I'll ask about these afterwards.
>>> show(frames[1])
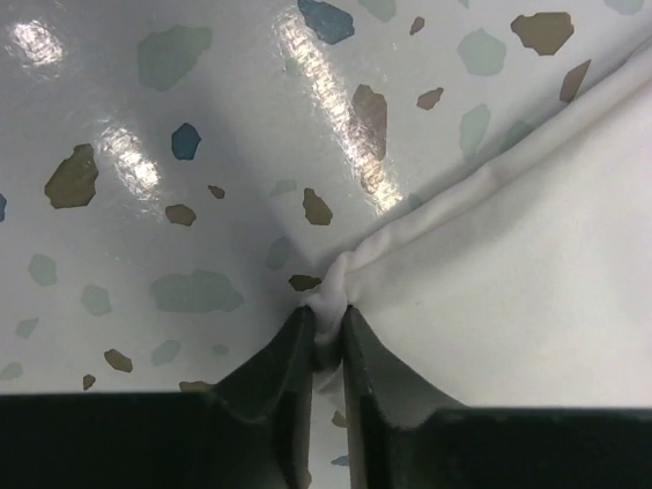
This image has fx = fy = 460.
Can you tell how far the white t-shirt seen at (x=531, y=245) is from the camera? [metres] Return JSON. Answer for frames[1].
{"value_m": 0.147}
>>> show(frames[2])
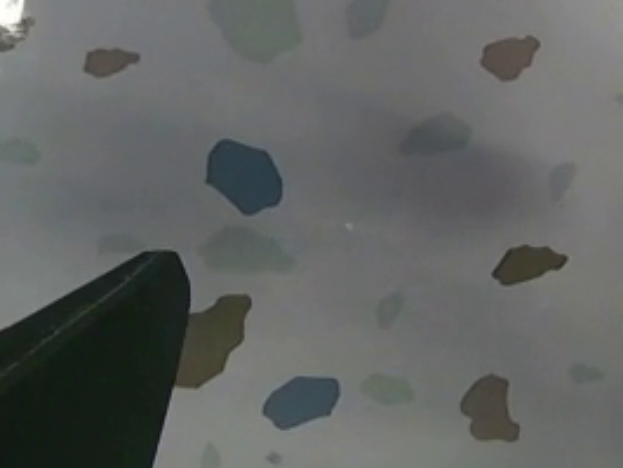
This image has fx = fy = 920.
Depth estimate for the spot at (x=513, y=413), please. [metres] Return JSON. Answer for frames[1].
{"value_m": 0.033}
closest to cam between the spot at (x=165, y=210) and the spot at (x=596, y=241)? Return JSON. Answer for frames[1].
{"value": "spot at (x=165, y=210)"}
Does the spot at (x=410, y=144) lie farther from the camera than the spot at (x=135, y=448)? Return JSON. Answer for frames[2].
{"value": true}
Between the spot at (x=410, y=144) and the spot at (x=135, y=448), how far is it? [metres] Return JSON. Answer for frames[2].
{"value_m": 0.071}
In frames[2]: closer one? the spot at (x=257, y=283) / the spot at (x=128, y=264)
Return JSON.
{"value": "spot at (x=128, y=264)"}
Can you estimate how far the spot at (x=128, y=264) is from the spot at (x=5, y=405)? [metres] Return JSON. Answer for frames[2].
{"value_m": 0.044}
